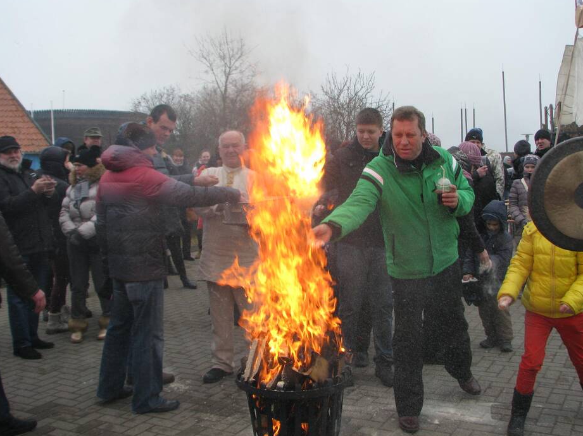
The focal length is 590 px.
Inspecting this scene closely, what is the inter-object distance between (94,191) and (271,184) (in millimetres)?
2596

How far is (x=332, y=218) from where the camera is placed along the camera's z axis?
3836mm

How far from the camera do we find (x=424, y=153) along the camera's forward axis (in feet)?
14.6

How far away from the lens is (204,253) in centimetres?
574

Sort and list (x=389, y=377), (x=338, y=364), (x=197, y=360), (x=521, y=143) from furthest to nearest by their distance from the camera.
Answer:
(x=521, y=143) → (x=197, y=360) → (x=389, y=377) → (x=338, y=364)

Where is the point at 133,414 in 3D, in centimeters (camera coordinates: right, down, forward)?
(-130, 162, 487)

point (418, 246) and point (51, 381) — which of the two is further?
point (51, 381)

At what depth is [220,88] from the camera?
10069 mm

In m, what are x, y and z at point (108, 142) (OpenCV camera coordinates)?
(-12.25, -5.07, 39.73)

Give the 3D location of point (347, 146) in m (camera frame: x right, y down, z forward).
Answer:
(0.54, -0.68, 5.65)

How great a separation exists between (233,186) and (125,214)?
4.20ft

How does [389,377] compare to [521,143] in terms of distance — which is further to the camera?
[521,143]

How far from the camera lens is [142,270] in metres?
4.80

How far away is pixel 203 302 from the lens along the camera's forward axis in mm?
9175

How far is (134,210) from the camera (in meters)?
4.80

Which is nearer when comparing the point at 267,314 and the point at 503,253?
the point at 267,314

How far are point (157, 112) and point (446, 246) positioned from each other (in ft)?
10.1

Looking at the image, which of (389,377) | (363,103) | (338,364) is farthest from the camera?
(363,103)

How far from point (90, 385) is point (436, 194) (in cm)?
365

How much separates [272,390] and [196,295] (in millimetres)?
6751

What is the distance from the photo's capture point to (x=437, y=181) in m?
4.34

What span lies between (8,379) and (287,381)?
3815 mm

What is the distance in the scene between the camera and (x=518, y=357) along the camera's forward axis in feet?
19.6
